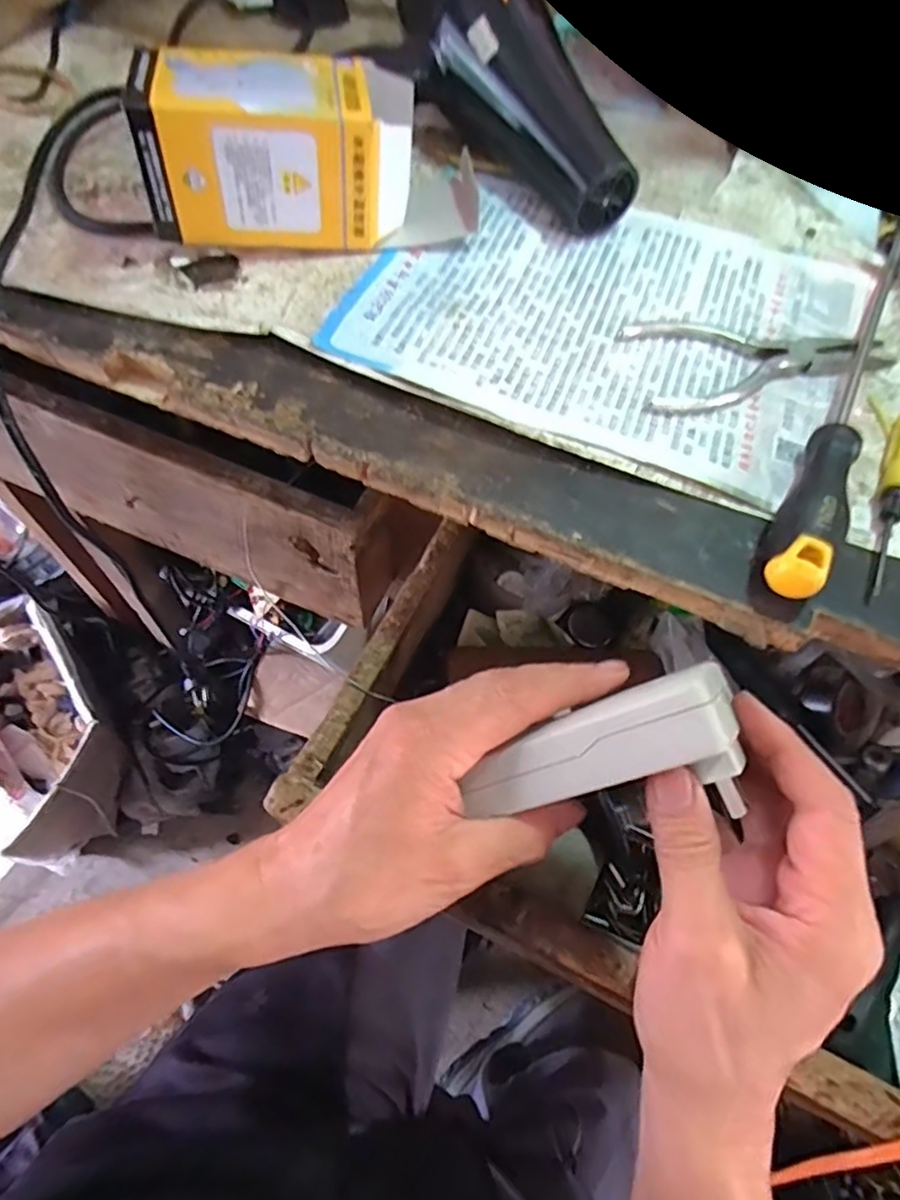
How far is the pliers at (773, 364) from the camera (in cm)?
35.2
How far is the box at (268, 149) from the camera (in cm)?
34.7
